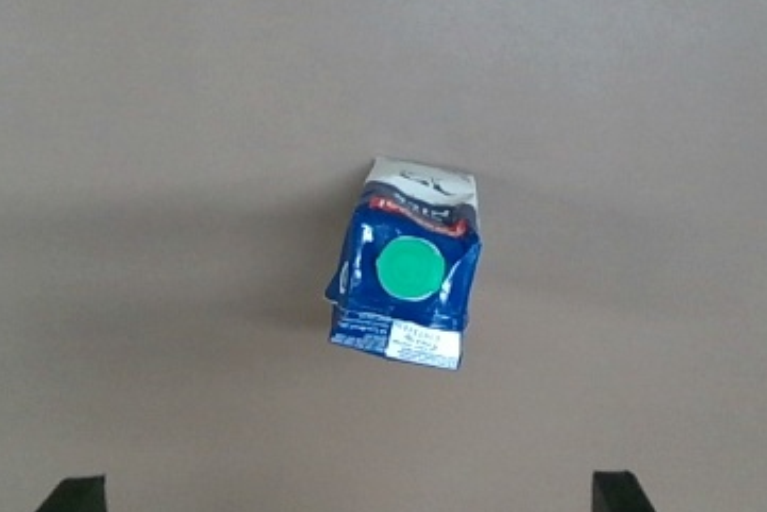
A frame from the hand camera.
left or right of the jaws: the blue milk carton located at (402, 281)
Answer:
right
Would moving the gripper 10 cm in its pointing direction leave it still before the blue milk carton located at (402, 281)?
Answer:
Yes.
